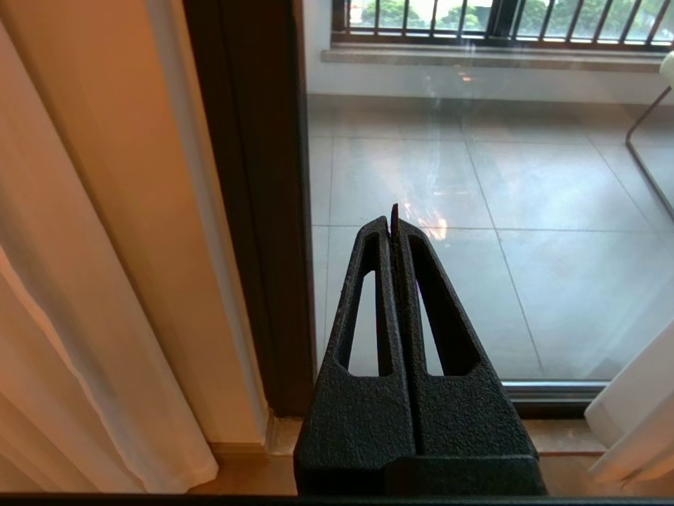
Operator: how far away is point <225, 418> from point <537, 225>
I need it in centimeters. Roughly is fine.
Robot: roughly 68 cm
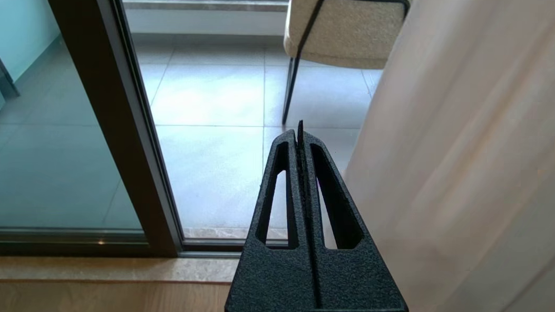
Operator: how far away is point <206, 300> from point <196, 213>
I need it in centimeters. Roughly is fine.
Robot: roughly 38 cm
